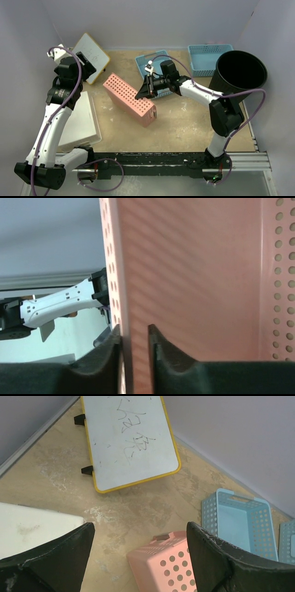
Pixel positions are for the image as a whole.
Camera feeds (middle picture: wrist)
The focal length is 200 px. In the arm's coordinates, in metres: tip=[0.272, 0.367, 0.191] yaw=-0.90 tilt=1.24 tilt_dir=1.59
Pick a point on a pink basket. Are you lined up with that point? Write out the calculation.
Pink basket: at (195, 259)
Going straight down, the gripper lands at: (279, 302)
Error right in the picture ≈ -0.030 m
Error up in the picture ≈ 0.047 m
Picture right, in the arm's axes = (cos(yaw), sin(yaw)) = (cos(-0.90), sin(-0.90)) = (0.622, -0.783)
Picture up, in the arm's axes = (-sin(yaw), cos(yaw)) = (0.783, 0.622)
Move = error right × picture right + error up × picture up = -0.030 × (0.622, -0.783) + 0.047 × (0.783, 0.622) = (0.018, 0.053) m
Target = tip + move = (0.272, 0.367) + (0.018, 0.053) = (0.290, 0.420) m
Distance to move = √(0.018² + 0.053²) = 0.056 m
Lined up (within 0.02 m)? 0.056 ≥ 0.02, so no
